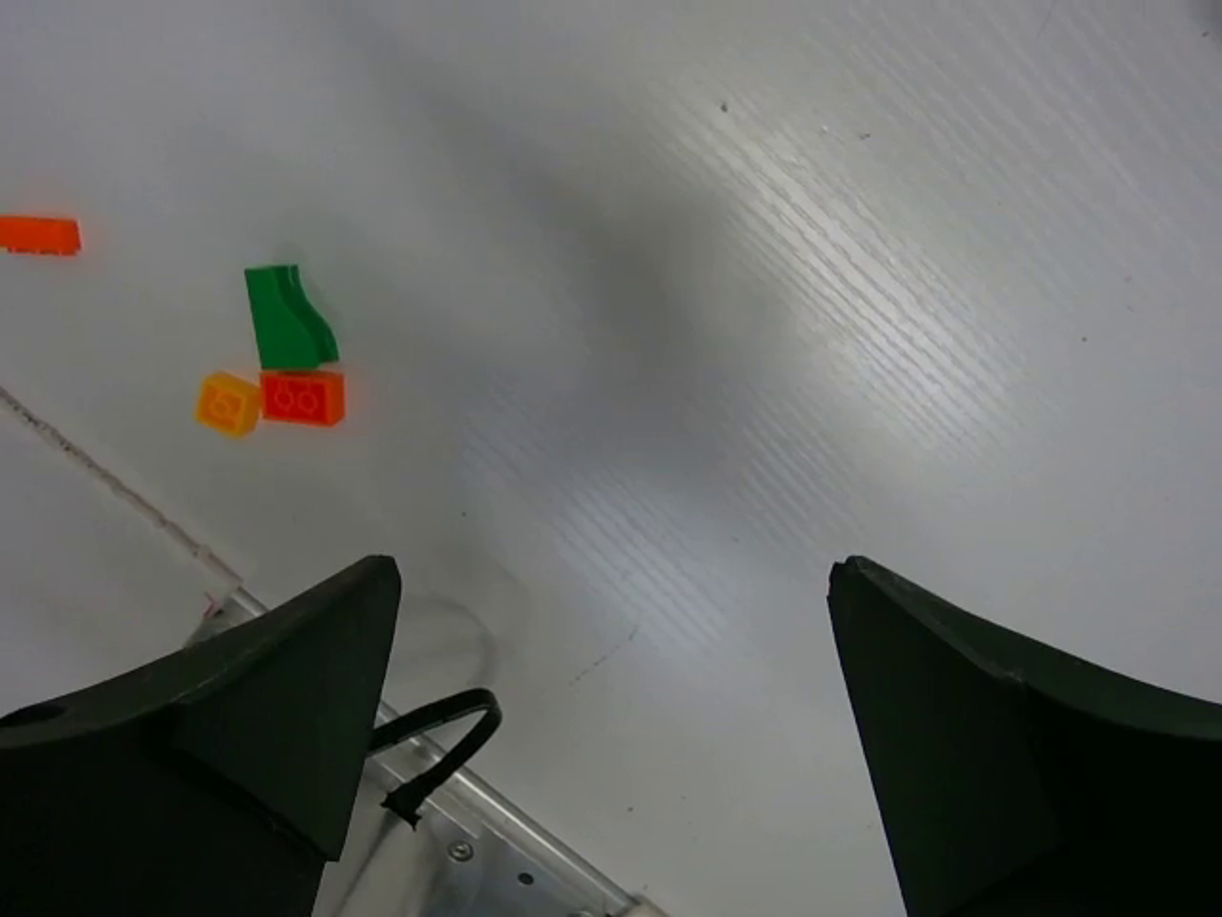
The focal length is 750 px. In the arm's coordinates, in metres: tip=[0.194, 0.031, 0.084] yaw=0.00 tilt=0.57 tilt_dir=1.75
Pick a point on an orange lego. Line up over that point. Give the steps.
Orange lego: pixel (230, 404)
Spot straight below the gripper: (648, 441)
Gap right in the picture ≈ -0.140 m
Gap up in the picture ≈ 0.012 m
Picture right, in the arm's axes = (cos(yaw), sin(yaw)) = (cos(0.00), sin(0.00)) = (1.000, 0.000)
Picture up, in the arm's axes = (-sin(yaw), cos(yaw)) = (0.000, 1.000)
Move = gap right × picture right + gap up × picture up = -0.140 × (1.000, 0.000) + 0.012 × (0.000, 1.000) = (-0.140, 0.012) m
Goal = tip + move = (0.194, 0.031) + (-0.140, 0.012) = (0.054, 0.043) m
Distance to move = √((-0.140)² + 0.012²) = 0.141 m
Lined up to begin with (within 0.02 m)? 0.141 ≥ 0.02, so no
